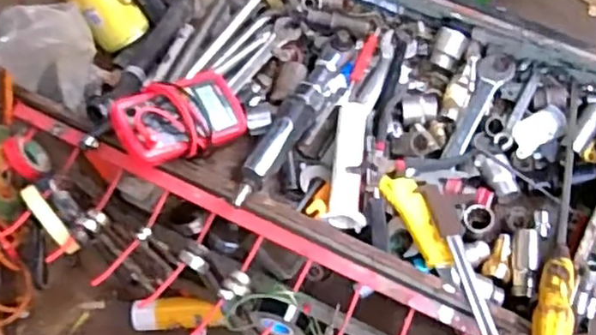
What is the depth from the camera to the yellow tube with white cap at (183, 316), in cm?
136.3
